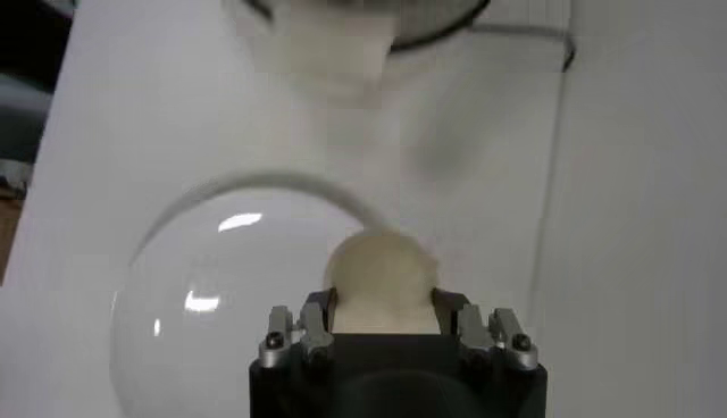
Q1. Tell me the distance between the spot at x=329, y=113 and the plate seen at x=203, y=328.
A1. 28.5 centimetres

Q2. Now determine: the plate seen at x=203, y=328 or the spot at x=427, y=395, which is farther from the camera?
A2. the plate seen at x=203, y=328

Q3. Find the distance between the spot at x=123, y=138 and the camera.
A3. 40.8 centimetres

Q4. distance from the spot at x=427, y=395 to the spot at x=360, y=17?
A4. 24.2 centimetres

Q5. Who's closer to the camera, the spot at x=329, y=113 or the spot at x=360, y=17?
A5. the spot at x=360, y=17

